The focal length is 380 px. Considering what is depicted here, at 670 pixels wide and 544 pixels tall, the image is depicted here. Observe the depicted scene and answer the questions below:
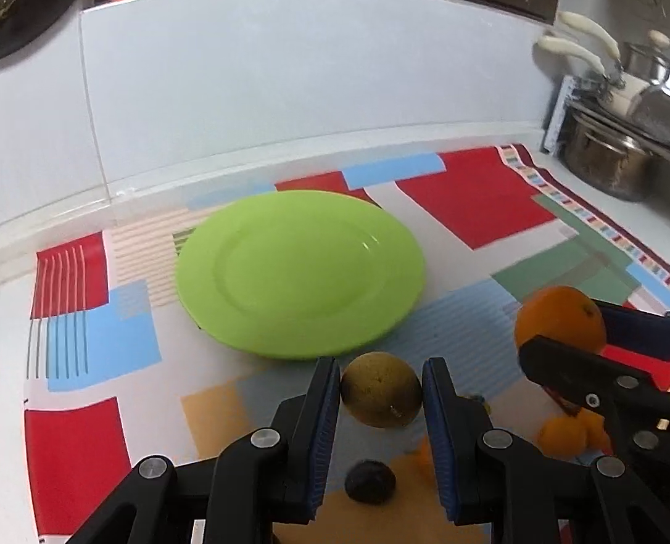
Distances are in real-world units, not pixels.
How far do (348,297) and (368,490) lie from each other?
16.3cm

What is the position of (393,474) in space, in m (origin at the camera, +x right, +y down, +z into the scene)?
(0.031, 0.116, 0.192)

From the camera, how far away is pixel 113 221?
35.8 cm

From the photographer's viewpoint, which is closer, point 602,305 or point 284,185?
point 602,305

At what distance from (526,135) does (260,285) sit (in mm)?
550

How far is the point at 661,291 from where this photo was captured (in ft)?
1.10

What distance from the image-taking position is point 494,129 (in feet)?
1.81

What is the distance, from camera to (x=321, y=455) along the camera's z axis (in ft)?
0.27

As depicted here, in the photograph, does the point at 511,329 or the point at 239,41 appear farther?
the point at 239,41

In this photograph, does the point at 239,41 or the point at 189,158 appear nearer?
the point at 239,41

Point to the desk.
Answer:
[2,347]

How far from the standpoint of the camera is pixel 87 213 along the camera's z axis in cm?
33.8

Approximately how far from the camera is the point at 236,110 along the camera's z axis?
369 mm

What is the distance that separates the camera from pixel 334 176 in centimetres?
45.0

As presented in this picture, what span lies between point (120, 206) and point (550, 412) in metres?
0.44

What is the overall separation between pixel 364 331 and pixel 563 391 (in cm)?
17.2

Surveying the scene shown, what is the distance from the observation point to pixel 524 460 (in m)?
0.07

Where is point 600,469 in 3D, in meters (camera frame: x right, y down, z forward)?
(0.052, 0.041, 0.055)

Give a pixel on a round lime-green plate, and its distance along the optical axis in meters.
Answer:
(298,273), 0.334 meters
